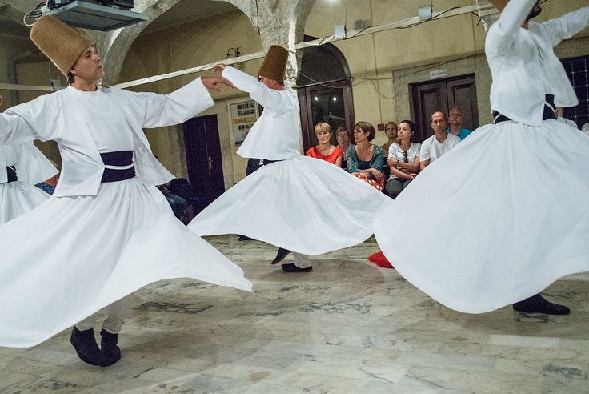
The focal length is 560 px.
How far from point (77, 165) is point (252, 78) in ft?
5.46

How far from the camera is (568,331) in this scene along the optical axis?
2705mm

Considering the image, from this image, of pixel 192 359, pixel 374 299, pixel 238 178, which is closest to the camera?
pixel 192 359

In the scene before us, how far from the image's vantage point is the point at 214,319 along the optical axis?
11.5ft

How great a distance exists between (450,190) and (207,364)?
4.95 ft

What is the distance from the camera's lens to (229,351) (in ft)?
9.40

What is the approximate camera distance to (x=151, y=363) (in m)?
2.78

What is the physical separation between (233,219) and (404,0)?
5.94m

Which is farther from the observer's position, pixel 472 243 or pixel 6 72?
pixel 6 72

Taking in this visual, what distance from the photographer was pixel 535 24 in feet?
10.1

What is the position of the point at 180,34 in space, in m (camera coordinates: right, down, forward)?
(-2.33, -3.31, 11.53)

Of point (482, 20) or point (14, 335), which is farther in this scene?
point (482, 20)

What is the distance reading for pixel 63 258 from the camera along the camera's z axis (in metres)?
2.52

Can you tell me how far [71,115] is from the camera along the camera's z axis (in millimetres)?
2791

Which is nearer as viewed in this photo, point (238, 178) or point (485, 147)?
point (485, 147)

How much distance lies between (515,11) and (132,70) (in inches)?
431

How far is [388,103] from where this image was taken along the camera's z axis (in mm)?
9438

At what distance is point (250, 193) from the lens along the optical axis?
4.77 metres

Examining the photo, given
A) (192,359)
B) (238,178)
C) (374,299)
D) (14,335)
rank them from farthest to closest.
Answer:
(238,178) > (374,299) > (192,359) > (14,335)

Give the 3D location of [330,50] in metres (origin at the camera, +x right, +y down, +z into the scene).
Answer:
(0.62, -2.57, 9.98)

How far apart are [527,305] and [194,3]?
8.75 m

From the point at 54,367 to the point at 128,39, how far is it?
7.35 meters

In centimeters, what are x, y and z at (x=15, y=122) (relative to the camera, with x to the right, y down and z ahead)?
(-133, -36, 266)
